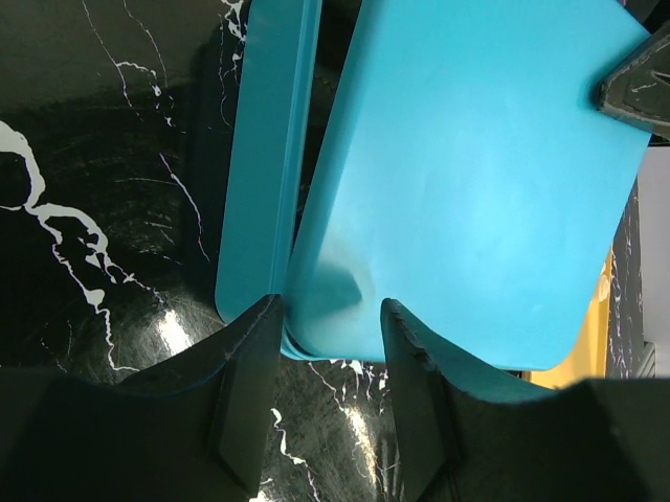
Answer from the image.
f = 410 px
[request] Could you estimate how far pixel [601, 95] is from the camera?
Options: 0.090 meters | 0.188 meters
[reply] 0.188 meters
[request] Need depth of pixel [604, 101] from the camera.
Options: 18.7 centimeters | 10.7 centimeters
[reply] 18.7 centimeters
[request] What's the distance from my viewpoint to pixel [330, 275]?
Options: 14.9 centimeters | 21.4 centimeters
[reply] 14.9 centimeters
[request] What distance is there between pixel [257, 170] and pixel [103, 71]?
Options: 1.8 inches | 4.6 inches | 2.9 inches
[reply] 2.9 inches
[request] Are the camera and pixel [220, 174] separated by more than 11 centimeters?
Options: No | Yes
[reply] Yes
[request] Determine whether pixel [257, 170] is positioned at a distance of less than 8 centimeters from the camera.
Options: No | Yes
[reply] No
